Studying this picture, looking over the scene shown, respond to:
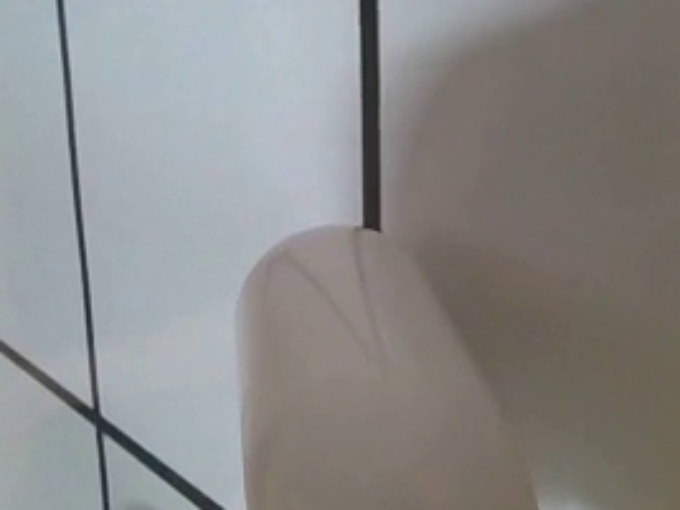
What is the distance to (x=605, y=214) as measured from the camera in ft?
0.314

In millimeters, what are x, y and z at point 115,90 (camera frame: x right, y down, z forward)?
(-41, -30, 186)

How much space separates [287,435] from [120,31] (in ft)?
0.357

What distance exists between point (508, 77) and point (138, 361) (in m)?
0.117

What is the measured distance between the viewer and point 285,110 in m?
0.139

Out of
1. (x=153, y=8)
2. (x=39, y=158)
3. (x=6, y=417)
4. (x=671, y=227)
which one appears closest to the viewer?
(x=671, y=227)

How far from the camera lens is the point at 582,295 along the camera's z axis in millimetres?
100

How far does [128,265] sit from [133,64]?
39 millimetres

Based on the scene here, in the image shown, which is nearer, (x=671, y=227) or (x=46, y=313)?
(x=671, y=227)

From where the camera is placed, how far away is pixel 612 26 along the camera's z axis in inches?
3.60

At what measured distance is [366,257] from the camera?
11.6 cm

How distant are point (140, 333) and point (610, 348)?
11.6 centimetres

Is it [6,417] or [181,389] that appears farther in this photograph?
[6,417]

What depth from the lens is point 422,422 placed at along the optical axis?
90mm

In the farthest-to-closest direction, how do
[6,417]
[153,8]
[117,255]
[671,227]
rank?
[6,417], [117,255], [153,8], [671,227]

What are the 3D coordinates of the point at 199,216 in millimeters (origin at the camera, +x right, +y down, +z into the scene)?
(-23, -6, 166)

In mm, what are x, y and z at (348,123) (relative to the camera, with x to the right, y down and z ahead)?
(1, -17, 128)

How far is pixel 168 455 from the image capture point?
0.192 metres

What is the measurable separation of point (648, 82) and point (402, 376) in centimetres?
3.5

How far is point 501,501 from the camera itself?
8.7 centimetres

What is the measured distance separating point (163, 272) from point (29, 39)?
70mm

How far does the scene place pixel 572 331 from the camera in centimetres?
10.2
